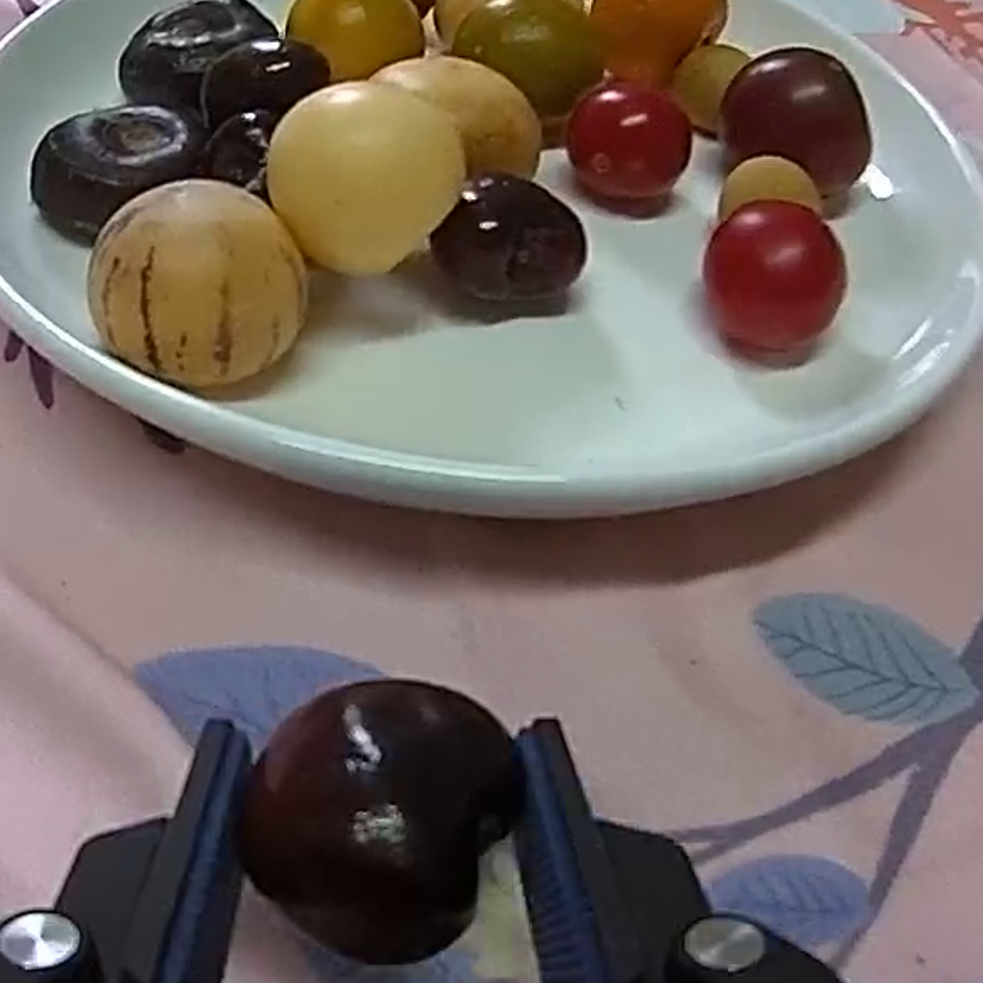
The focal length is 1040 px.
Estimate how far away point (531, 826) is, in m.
0.105
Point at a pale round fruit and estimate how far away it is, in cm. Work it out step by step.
Pixel: (362, 169)
Edges: (304, 254), (416, 93)
Apparent size = √((416 − 304)² + (254 − 93)²) = 196 px
Actual size ≈ 3.9 cm
Distance from the camera = focal length × actual size / apparent size = 1040 × 3.9 / 196 = 20.7 cm
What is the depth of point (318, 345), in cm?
21.4
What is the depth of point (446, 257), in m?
0.209
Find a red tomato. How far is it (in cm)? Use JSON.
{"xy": [776, 267], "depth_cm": 20.1}
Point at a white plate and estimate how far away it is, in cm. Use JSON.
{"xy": [615, 406], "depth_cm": 20.6}
